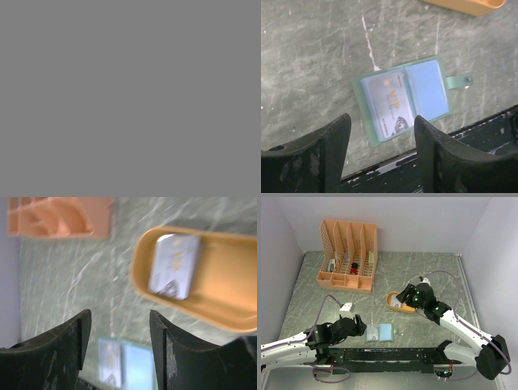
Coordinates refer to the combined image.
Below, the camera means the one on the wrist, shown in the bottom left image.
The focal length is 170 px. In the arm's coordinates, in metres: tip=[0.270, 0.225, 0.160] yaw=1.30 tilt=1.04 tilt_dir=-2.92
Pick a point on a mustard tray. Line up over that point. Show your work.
Mustard tray: at (234, 313)
Where the gripper would land: (181, 305)
Offset right in the picture ≈ 0.064 m
Offset up in the picture ≈ -0.009 m
Picture right, in the arm's axes = (cos(yaw), sin(yaw)) = (cos(1.30), sin(1.30)) = (0.267, 0.964)
Picture up, in the arm's axes = (-sin(yaw), cos(yaw)) = (-0.964, 0.267)
Move = offset right × picture right + offset up × picture up = 0.064 × (0.267, 0.964) + (-0.009) × (-0.964, 0.267) = (0.026, 0.059) m
New position = tip + move = (0.270, 0.225) + (0.026, 0.059) = (0.296, 0.284) m
Distance to move = √(0.026² + 0.059²) = 0.064 m
Already lined up (within 0.02 m)? 0.064 ≥ 0.02, so no
